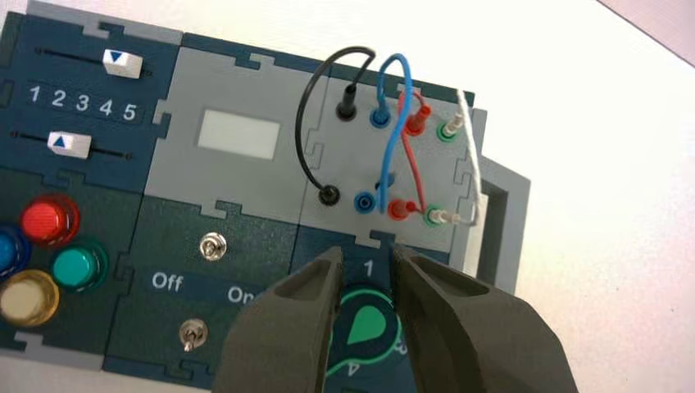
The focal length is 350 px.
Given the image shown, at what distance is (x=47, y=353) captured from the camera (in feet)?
0.680

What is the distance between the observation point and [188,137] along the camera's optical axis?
22.2cm

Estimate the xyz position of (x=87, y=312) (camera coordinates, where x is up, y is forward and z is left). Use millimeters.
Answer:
(-70, 210, 156)

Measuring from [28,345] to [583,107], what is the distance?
1.546 ft

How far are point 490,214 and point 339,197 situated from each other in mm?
109

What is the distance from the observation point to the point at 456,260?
0.226 metres

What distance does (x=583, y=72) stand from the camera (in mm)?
335

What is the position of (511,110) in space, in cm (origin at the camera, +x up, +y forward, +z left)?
(8.2, 32.7, -15.8)

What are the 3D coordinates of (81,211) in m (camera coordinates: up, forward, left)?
(-0.009, 0.214, 0.163)

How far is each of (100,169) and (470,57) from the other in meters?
0.317

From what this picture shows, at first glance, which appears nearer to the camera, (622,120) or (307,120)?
(307,120)

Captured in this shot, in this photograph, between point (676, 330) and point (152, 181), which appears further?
point (676, 330)

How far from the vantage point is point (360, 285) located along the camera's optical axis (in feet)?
0.705

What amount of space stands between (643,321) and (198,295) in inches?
15.09

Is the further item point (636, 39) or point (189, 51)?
point (636, 39)

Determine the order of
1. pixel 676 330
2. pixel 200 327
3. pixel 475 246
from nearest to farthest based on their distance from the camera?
pixel 200 327, pixel 475 246, pixel 676 330

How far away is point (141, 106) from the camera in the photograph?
22.1 centimetres

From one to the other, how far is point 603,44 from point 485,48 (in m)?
0.120

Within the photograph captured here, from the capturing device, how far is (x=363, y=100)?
0.759 feet

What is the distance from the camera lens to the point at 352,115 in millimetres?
228

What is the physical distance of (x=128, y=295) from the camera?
0.212 meters

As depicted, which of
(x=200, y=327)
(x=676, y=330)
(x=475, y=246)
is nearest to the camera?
(x=200, y=327)

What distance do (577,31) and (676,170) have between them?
16.5 cm
